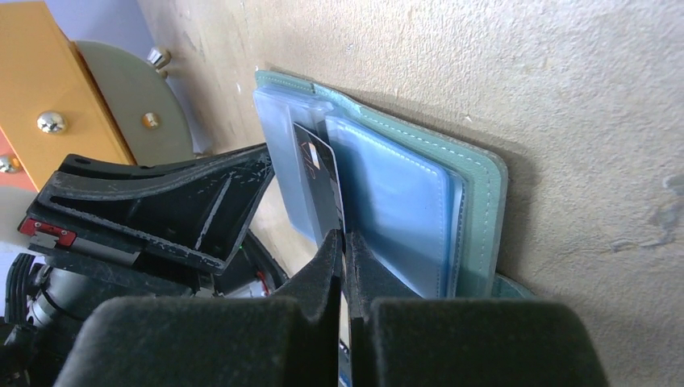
Q: Find the distance between pixel [418, 277] and the camera.
A: I'd say 127 mm.
Q: I need to know: is pixel [234, 140] nearer the camera than pixel [166, 29] is?
A: yes
Q: What's the depth to pixel [621, 128]?
A: Estimated at 64 mm.
Q: Pixel [459, 126] and pixel [354, 141]: which is further from the camera?
A: The more distant is pixel [354, 141].
